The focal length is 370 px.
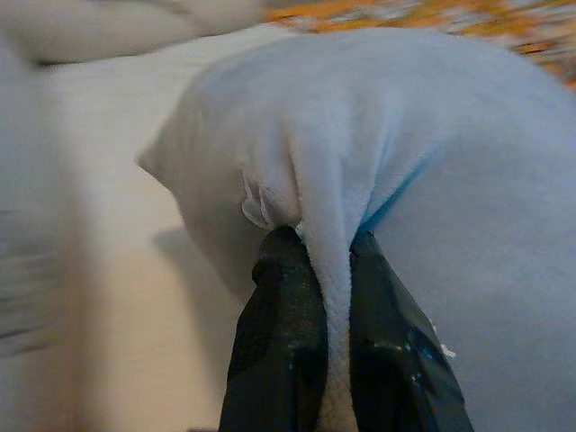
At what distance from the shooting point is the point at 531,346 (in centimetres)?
8.4

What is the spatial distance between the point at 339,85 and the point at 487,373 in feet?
0.29

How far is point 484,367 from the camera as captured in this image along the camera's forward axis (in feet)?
0.28

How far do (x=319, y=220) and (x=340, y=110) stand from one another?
0.04 meters

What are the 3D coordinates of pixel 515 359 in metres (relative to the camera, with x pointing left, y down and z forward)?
(-0.051, 0.033, 0.084)

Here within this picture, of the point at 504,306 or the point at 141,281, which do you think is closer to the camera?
the point at 504,306

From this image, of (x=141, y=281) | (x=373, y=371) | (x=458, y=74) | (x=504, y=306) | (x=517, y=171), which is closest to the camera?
(x=373, y=371)

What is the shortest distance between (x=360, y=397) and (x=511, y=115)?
11.2cm

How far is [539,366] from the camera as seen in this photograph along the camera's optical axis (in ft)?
0.27

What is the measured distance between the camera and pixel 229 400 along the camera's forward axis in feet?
0.18

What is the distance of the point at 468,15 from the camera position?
3.628 ft

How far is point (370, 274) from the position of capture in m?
0.07

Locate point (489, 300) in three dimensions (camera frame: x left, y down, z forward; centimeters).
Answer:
(-4.9, 2.1, 9.1)

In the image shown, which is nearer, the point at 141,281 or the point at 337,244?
the point at 337,244

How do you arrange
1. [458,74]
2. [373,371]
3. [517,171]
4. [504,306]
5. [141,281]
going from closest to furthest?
[373,371] → [504,306] → [517,171] → [458,74] → [141,281]

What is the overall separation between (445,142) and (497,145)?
0.02 metres

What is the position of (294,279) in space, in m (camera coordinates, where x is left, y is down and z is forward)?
(0.000, 0.012, 0.068)

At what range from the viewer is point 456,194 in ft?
0.35

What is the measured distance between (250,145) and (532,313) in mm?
84

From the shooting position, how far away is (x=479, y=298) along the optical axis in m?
0.09

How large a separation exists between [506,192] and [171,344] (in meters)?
0.29

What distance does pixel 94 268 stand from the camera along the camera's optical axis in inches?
15.03
